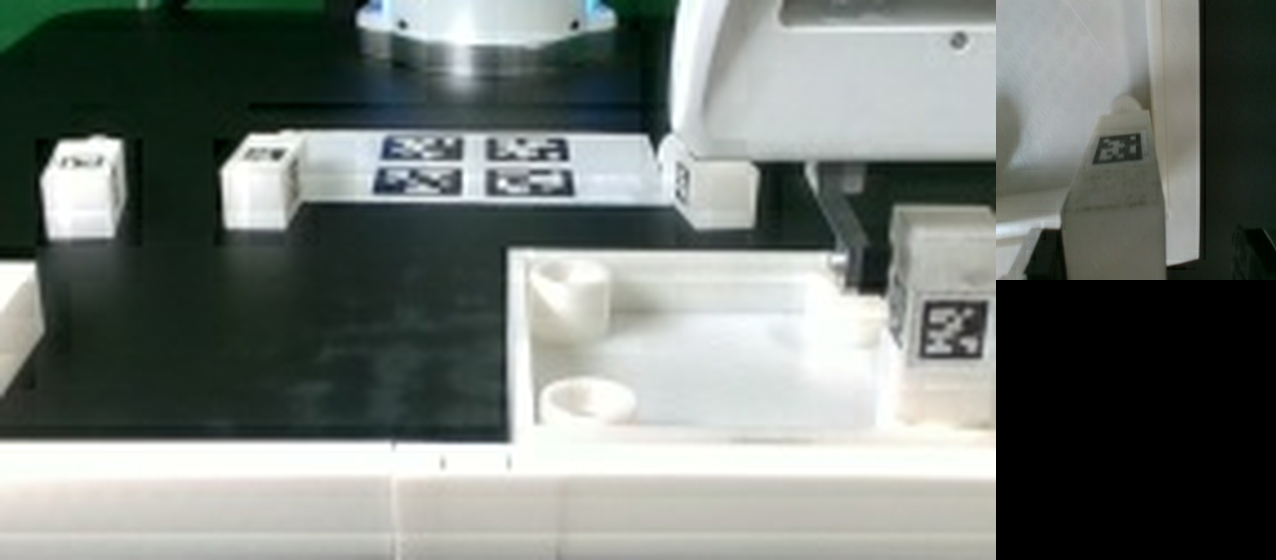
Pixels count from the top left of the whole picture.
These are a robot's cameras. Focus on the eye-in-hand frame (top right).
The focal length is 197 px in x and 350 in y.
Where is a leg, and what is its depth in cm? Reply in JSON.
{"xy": [1117, 188], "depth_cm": 6.0}
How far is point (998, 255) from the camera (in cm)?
13.1
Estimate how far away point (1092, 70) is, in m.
0.137
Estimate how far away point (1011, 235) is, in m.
0.128
